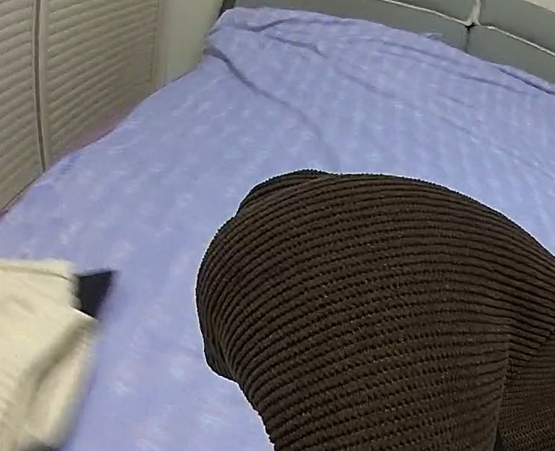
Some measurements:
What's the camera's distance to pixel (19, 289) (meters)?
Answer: 0.393
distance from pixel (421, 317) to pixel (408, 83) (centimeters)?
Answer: 127.8
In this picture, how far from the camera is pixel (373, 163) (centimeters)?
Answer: 84.6
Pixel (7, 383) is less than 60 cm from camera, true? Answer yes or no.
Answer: Yes
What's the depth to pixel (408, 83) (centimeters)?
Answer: 123.8
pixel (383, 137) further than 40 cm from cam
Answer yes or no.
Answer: Yes
